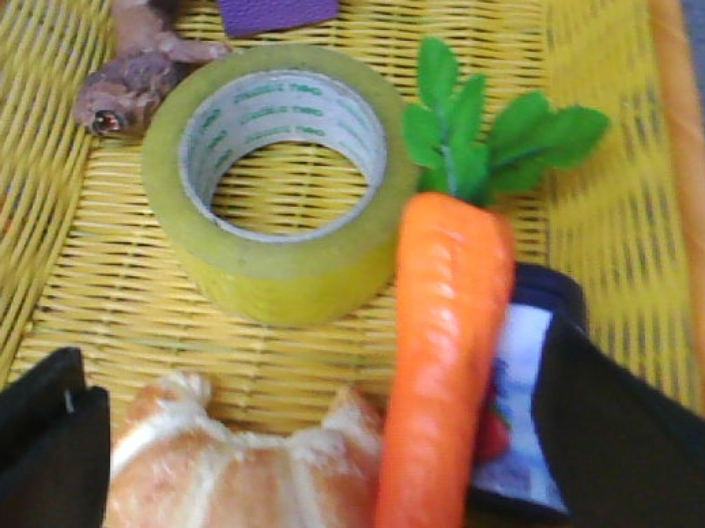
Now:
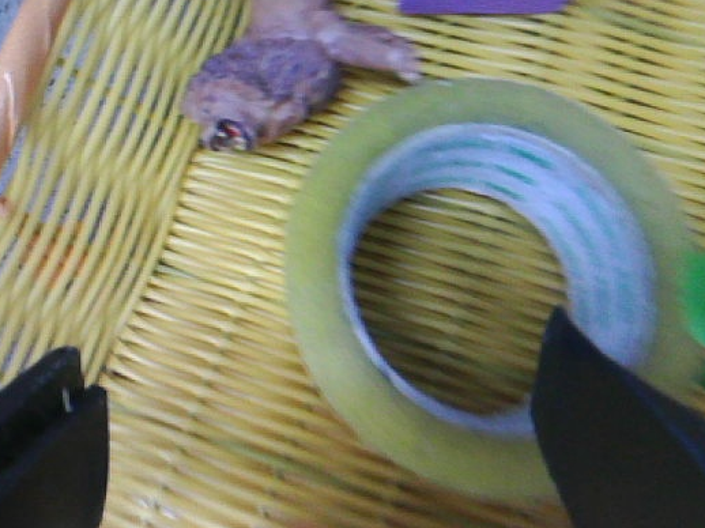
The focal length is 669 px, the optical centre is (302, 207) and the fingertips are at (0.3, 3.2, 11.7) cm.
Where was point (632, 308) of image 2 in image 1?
[380, 158]
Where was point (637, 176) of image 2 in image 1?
[369, 81]
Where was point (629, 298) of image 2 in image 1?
[379, 154]
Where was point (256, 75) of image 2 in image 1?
[120, 78]
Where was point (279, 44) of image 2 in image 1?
[134, 56]
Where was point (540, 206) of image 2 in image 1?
[334, 131]
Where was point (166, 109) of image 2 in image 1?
[64, 121]
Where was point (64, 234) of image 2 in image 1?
out of view
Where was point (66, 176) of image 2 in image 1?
out of view
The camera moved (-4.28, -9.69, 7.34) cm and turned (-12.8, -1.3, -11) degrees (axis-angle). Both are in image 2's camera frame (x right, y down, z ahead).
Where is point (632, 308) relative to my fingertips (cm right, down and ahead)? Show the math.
In image 1: (380, 158)
Lens distortion: small
Without the rotation = (380, 158) rotated by (12.8, 1.3, 11) degrees = (422, 22)
Disparity in y = 22 - 308 = -286 px
Pixels from centre = 22 - 207 = -185 px
Depth = (focal length * move down - pixels from centre * move ahead) / disparity = (669 * (-9.69) - (-185) * 7.34) / (-286) = (-6482.61 - (-1357.9)) / (-286) = -5124.71 / (-286) = 17.9 cm
Right of the camera = (x - centre x) * depth / focal length = (632 - 302) * 17.9 / 669 = 8.8 cm
Down from the camera = (y - centre y) * depth / focal length = (308 - 207) * 17.9 / 669 = 2.7 cm
Offset = (right, down, depth) - fingertips = (8.8, 2.7, 17.9) - (0.3, 3.2, 11.7) = (8.5, -0.5, 6.2) cm
Would closing now pinch that exact spot? no
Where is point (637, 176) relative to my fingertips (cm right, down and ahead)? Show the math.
In image 1: (369, 81)
Lens distortion: small
Without the rotation = (369, 81) rotated by (12.8, 1.3, 11) degrees = (429, -65)
Disparity in y = -65 - 176 = -241 px
Pixels from centre = -65 - 207 = -272 px
Depth = (focal length * move down - pixels from centre * move ahead) / disparity = (669 * (-9.69) - (-272) * 7.34) / (-241) = (-6482.61 - (-1996.48)) / (-241) = -4486.13 / (-241) = 18.6 cm
Right of the camera = (x - centre x) * depth / focal length = (637 - 302) * 18.6 / 669 = 9.3 cm
Down from the camera = (y - centre y) * depth / focal length = (176 - 207) * 18.6 / 669 = -0.9 cm
Offset = (right, down, depth) - fingertips = (9.3, -0.9, 18.6) - (0.3, 3.2, 11.7) = (9.0, -4.1, 6.9) cm
Would closing now pinch that exact spot? no
